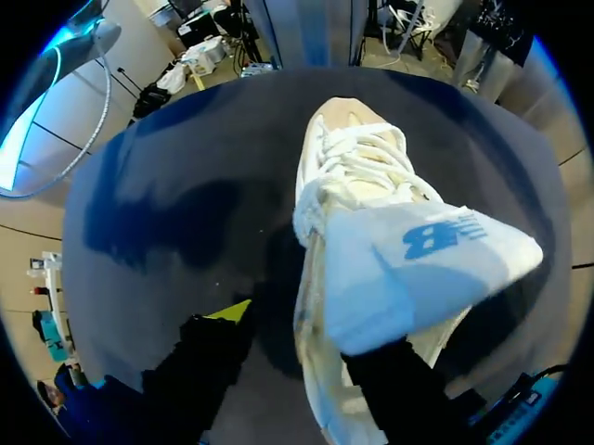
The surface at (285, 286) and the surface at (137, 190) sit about 27 centimeters from each other.
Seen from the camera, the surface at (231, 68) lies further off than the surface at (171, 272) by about 111 centimeters.
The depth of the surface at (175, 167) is 23 centimeters.
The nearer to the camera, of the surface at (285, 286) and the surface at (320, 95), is the surface at (285, 286).
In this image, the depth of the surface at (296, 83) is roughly 22 centimeters.
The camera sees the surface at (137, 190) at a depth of 24 centimeters.
